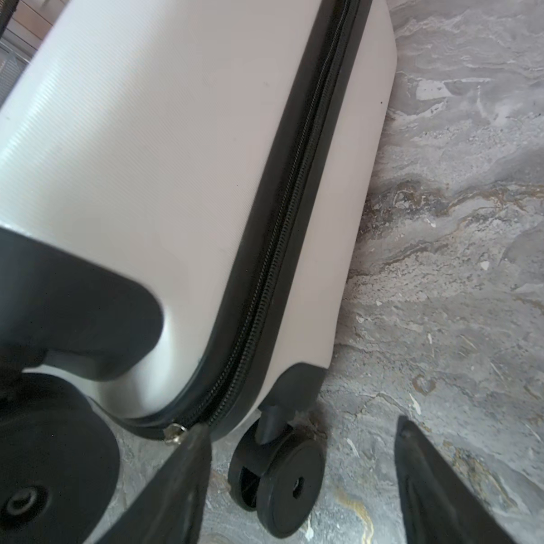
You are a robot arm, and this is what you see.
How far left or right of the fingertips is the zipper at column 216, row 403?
Just about 3.6 centimeters to the left.
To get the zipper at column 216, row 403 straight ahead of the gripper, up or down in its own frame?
It's down.
